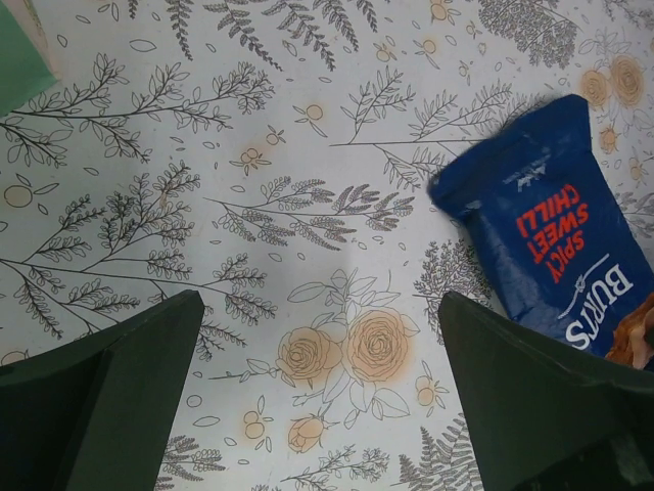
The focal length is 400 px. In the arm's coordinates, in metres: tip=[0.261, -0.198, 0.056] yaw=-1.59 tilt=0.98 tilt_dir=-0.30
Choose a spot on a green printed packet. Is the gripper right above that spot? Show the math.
Green printed packet: pixel (26, 67)
Spot straight below the gripper: (281, 293)
Gap right in the picture ≈ -0.102 m
Gap up in the picture ≈ 0.084 m
Picture right, in the arm's axes = (cos(yaw), sin(yaw)) = (cos(-1.59), sin(-1.59)) = (-0.019, -1.000)
Picture up, in the arm's axes = (-sin(yaw), cos(yaw)) = (1.000, -0.019)
Move = gap right × picture right + gap up × picture up = -0.102 × (-0.019, -1.000) + 0.084 × (1.000, -0.019) = (0.086, 0.100) m
New position = tip + move = (0.261, -0.198) + (0.086, 0.100) = (0.347, -0.098) m
Distance to move = √(0.086² + 0.100²) = 0.132 m
Lined up (within 0.02 m)? 0.132 ≥ 0.02, so no
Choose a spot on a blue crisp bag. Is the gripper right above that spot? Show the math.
Blue crisp bag: pixel (568, 271)
Spot straight below the gripper: (281, 293)
Gap right in the picture ≈ 0.177 m
Gap up in the picture ≈ 0.011 m
Picture right, in the arm's axes = (cos(yaw), sin(yaw)) = (cos(-1.59), sin(-1.59)) = (-0.019, -1.000)
Picture up, in the arm's axes = (-sin(yaw), cos(yaw)) = (1.000, -0.019)
Move = gap right × picture right + gap up × picture up = 0.177 × (-0.019, -1.000) + 0.011 × (1.000, -0.019) = (0.008, -0.177) m
New position = tip + move = (0.261, -0.198) + (0.008, -0.177) = (0.269, -0.375) m
Distance to move = √(0.008² + (-0.177)²) = 0.177 m
Lined up (within 0.02 m)? 0.177 ≥ 0.02, so no
